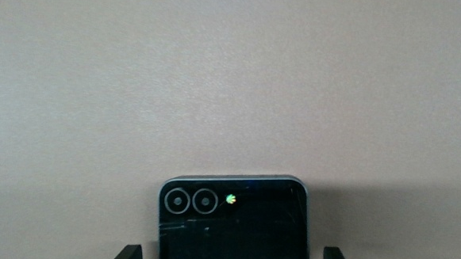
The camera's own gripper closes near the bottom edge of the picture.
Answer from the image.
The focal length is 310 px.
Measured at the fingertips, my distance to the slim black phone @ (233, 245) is 21 mm.
